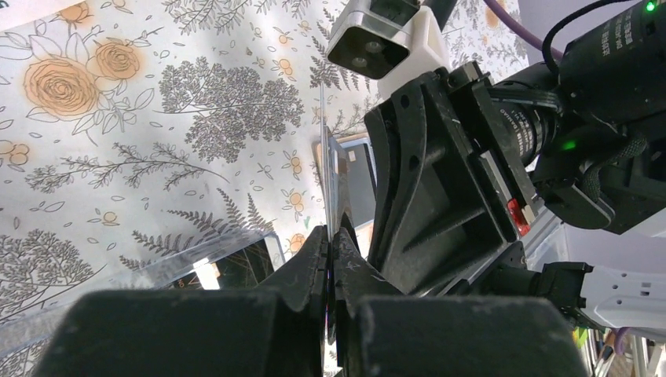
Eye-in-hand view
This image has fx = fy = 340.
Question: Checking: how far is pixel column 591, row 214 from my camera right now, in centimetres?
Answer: 22.9 cm

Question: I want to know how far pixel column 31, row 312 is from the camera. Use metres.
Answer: 0.216 m

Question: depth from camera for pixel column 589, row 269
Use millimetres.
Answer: 446 mm

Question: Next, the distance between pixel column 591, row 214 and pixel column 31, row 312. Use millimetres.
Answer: 378 mm

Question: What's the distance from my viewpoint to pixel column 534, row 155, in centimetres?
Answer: 20.4 cm

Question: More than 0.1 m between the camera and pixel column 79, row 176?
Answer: Yes

